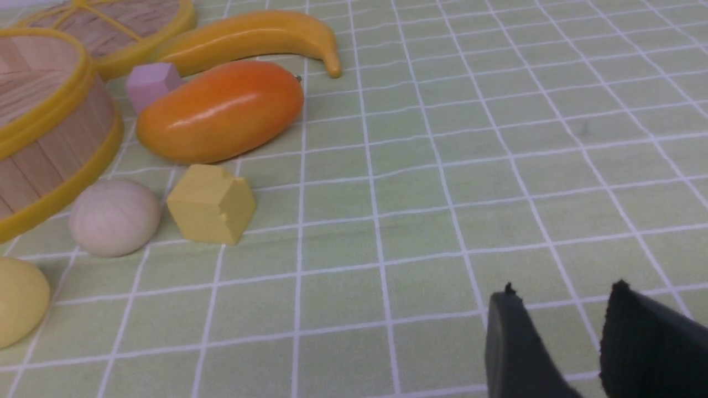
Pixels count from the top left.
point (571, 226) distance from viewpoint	285 mm
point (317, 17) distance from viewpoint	529 mm
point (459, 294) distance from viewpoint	260 mm
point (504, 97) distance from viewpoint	385 mm
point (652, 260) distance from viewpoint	263 mm
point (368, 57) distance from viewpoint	456 mm
